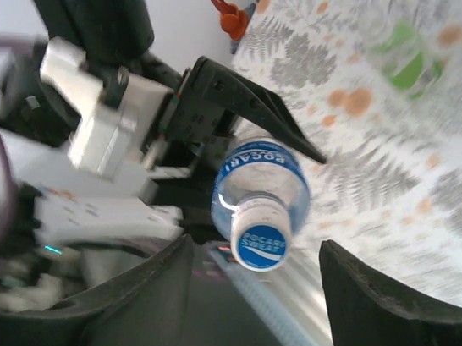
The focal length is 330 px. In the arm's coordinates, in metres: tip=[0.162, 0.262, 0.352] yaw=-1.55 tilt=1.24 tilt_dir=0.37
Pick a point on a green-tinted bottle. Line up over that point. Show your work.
Green-tinted bottle: at (404, 52)
Where the gripper would land: (273, 246)
Offset right in the image ≈ -0.005 m, ignoring height (the point only appears right of the landing spot because of the viewpoint)
Offset up in the image ≈ 0.223 m
Image right, in the arm's axes = (cos(yaw), sin(yaw)) = (cos(-1.55), sin(-1.55)) = (0.021, -1.000)
Image up, in the arm's axes = (-sin(yaw), cos(yaw)) = (1.000, 0.021)
Move = offset right × image right + offset up × image up = -0.005 × (0.021, -1.000) + 0.223 × (1.000, 0.021) = (0.223, 0.010) m
New position = tip + move = (0.162, 0.262) + (0.223, 0.010) = (0.385, 0.272) m
Length of the move = √(0.223² + 0.010²) = 0.223 m
Lined up before moving (within 0.02 m)? 0.223 ≥ 0.02, so no
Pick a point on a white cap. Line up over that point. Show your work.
White cap: at (260, 239)
Where the gripper would land: (273, 246)
Offset right in the image ≈ -0.004 m
Offset up in the image ≈ 0.002 m
Image right, in the arm's axes = (cos(yaw), sin(yaw)) = (cos(-1.55), sin(-1.55)) = (0.021, -1.000)
Image up, in the arm's axes = (-sin(yaw), cos(yaw)) = (1.000, 0.021)
Move = offset right × image right + offset up × image up = -0.004 × (0.021, -1.000) + 0.002 × (1.000, 0.021) = (0.002, 0.004) m
New position = tip + move = (0.162, 0.262) + (0.002, 0.004) = (0.164, 0.266) m
Length of the move = √(0.002² + 0.004²) = 0.004 m
Lined up before moving (within 0.02 m)? 0.004 < 0.02, so yes
